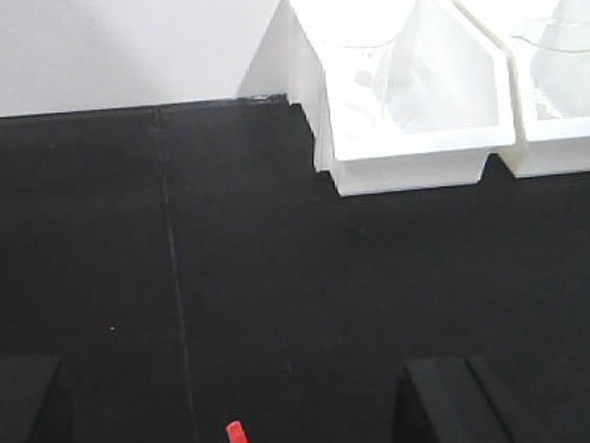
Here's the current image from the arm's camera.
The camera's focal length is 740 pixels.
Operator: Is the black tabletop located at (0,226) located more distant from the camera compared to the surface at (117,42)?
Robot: no
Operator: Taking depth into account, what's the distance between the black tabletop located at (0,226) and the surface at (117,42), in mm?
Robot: 240
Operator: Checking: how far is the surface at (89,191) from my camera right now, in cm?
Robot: 66.2
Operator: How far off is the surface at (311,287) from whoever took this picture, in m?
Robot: 0.565
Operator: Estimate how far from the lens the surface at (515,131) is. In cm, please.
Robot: 64.8
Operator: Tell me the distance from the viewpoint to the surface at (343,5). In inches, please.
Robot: 30.3
